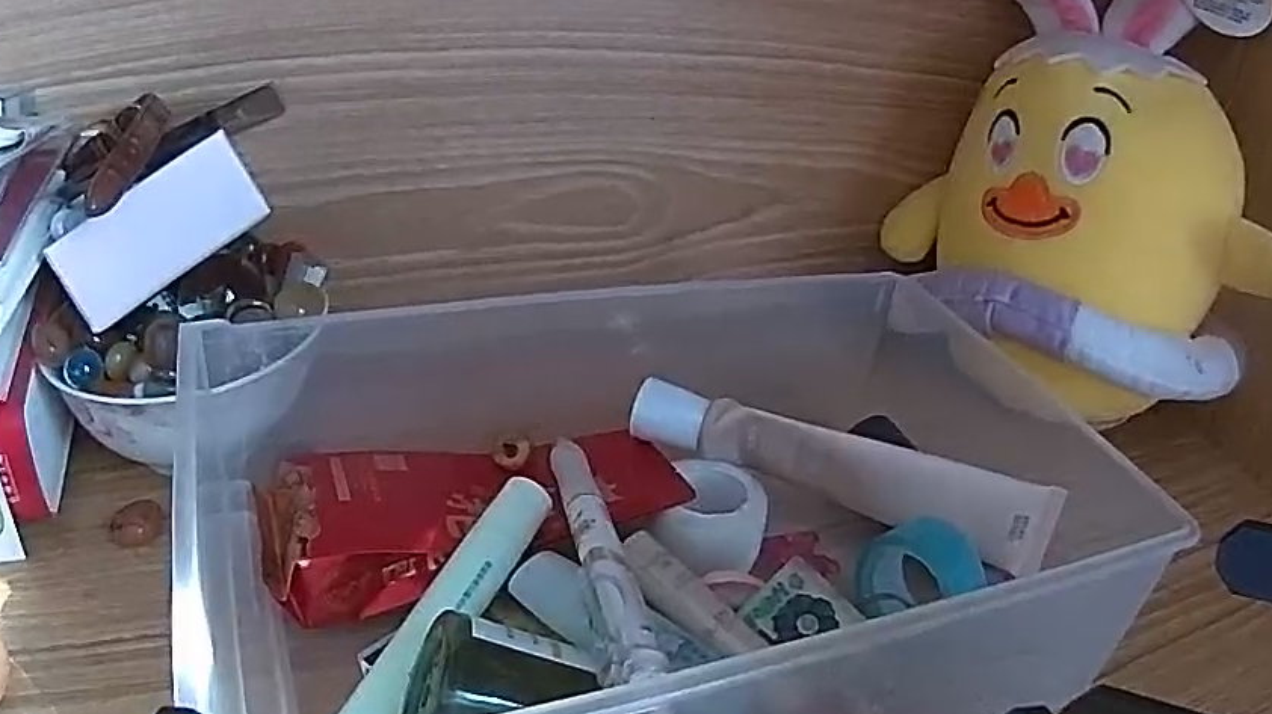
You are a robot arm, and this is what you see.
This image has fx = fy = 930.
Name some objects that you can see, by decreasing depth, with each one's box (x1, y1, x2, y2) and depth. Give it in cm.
white bowl: [36, 364, 178, 477], 27.7 cm
pink squeeze tube: [628, 377, 1067, 575], 27.6 cm
white box: [45, 134, 270, 331], 27.0 cm
blue tape roll: [854, 518, 986, 619], 26.2 cm
red packet: [255, 430, 692, 626], 25.5 cm
white pen: [550, 438, 671, 685], 19.8 cm

